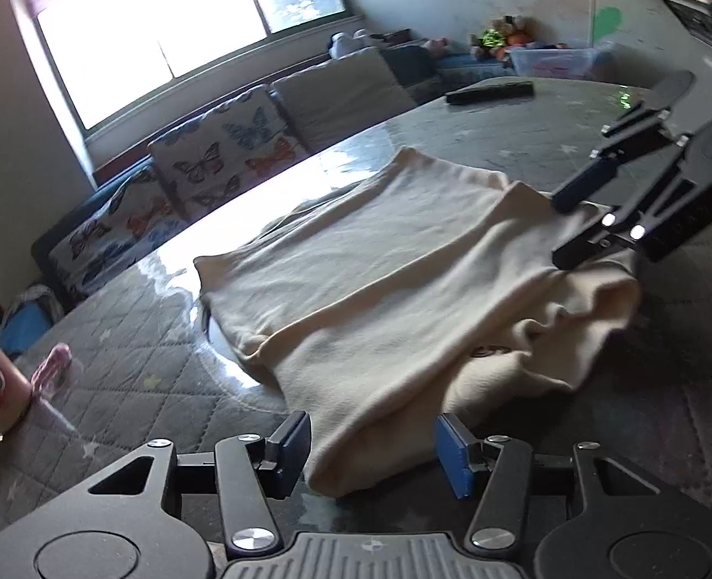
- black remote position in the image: (x=487, y=93)
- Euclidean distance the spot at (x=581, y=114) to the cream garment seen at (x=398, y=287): 42.9 centimeters.
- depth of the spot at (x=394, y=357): 20.8 centimeters.
